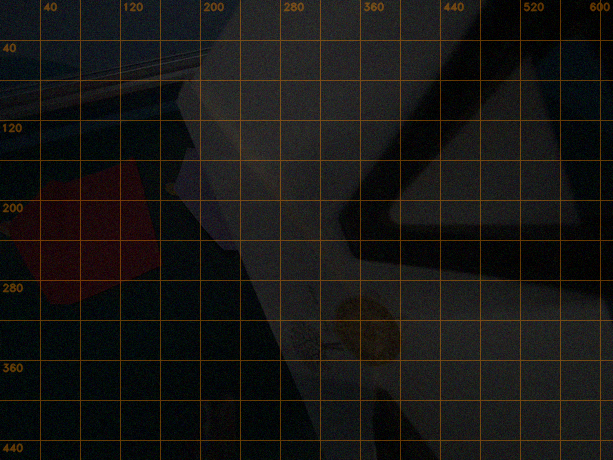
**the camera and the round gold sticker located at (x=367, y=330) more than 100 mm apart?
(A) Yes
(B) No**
B

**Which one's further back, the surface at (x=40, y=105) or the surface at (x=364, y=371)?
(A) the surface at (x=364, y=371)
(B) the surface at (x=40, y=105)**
B

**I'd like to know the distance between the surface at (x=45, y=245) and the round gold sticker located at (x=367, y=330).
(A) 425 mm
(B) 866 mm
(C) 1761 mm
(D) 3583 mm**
A

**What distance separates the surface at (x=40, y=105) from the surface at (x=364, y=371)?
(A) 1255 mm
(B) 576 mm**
B

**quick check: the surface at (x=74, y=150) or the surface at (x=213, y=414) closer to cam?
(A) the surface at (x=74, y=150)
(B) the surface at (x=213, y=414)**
B

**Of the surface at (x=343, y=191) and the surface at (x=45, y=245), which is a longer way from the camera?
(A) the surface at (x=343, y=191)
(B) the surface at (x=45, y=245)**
B

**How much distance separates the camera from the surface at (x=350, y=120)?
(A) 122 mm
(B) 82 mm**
B

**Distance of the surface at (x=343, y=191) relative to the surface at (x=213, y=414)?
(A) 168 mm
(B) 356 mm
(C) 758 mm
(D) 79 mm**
D

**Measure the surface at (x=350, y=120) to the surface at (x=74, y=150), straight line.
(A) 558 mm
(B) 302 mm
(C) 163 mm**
A

